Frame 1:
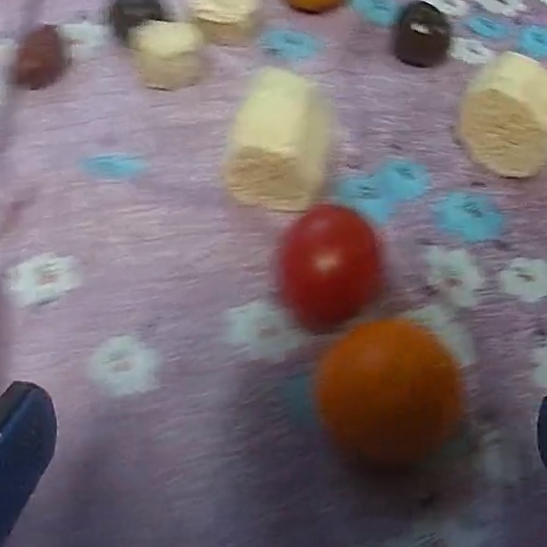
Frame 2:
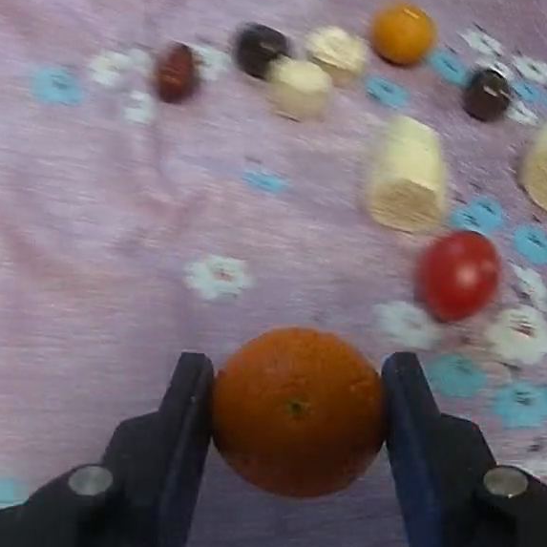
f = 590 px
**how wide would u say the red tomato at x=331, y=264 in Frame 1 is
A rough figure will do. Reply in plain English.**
The width of the red tomato at x=331, y=264 in Frame 1 is 30 mm.

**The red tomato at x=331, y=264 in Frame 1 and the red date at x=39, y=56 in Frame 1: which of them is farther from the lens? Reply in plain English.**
Given the red tomato at x=331, y=264 in Frame 1 and the red date at x=39, y=56 in Frame 1, the farther one from the lens is the red date.

